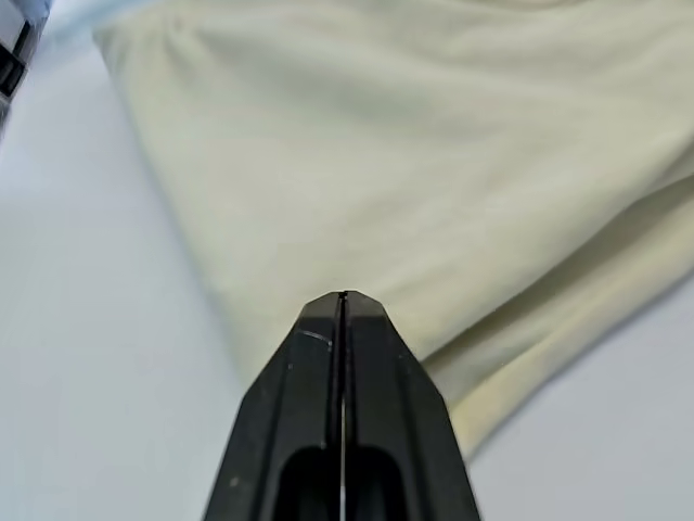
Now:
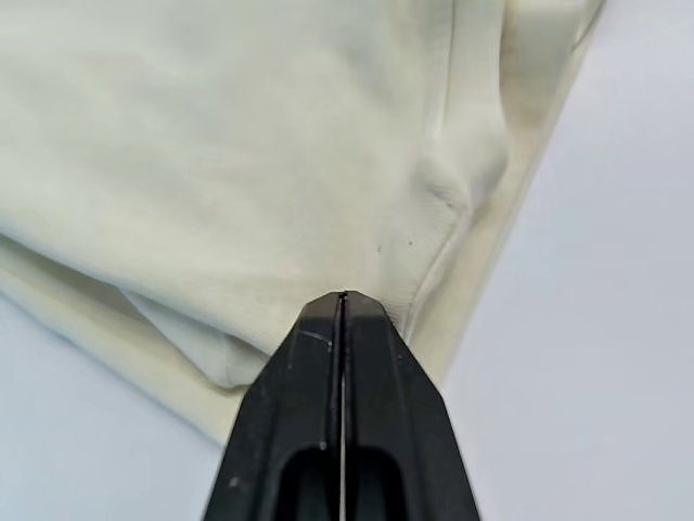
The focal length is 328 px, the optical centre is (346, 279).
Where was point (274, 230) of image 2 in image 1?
hidden
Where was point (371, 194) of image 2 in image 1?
hidden
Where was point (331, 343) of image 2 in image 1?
on the gripper
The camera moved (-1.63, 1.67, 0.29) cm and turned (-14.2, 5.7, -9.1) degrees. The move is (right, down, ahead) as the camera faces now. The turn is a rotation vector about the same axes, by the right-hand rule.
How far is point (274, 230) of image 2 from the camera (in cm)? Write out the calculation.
In image 1: hidden, so can't triangulate
Depth by eye ≈ 10.7 cm
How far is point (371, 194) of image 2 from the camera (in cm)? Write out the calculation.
In image 1: hidden, so can't triangulate
Depth by eye ≈ 10.4 cm
